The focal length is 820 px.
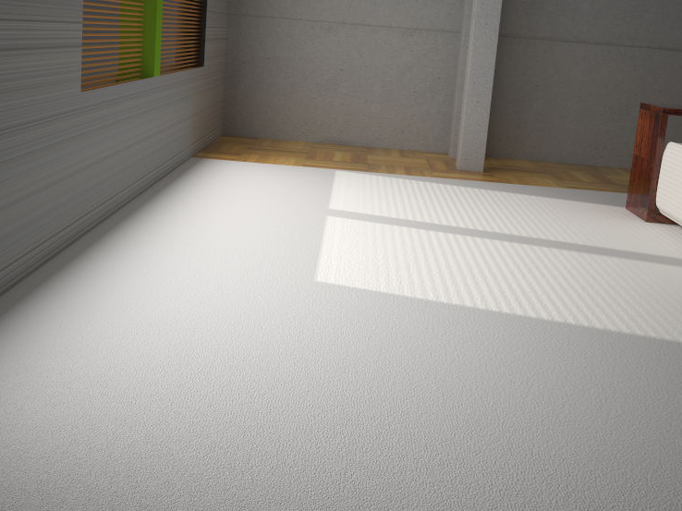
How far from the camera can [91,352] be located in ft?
8.25

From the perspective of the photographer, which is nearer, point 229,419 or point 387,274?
point 229,419

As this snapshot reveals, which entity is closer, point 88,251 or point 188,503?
point 188,503

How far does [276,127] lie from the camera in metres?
7.37

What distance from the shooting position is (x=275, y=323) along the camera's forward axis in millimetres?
2873

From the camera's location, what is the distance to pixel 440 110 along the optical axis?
729 cm

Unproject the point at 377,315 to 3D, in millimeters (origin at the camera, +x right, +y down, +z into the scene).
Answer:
(134, 218, 3038)

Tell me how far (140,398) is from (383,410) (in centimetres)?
66

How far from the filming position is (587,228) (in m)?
4.77

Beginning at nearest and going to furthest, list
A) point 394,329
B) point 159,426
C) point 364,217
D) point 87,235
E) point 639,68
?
point 159,426 → point 394,329 → point 87,235 → point 364,217 → point 639,68

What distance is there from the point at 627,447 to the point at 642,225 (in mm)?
3075

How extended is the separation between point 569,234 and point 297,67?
350 centimetres

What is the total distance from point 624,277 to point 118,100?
260 cm

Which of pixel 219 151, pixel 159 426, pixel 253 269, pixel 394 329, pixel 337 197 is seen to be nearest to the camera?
pixel 159 426

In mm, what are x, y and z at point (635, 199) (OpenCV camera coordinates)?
(1912, -367, 5290)

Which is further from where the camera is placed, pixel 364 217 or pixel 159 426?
pixel 364 217

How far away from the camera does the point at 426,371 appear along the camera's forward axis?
8.45 feet

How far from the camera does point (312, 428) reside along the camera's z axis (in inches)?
85.4

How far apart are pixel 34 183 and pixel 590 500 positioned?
7.37ft

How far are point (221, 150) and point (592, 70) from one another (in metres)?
3.37

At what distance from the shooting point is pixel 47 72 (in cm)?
309

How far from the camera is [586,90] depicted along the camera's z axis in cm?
722

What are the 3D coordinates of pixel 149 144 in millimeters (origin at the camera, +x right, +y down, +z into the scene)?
(-1128, -652, 4766)
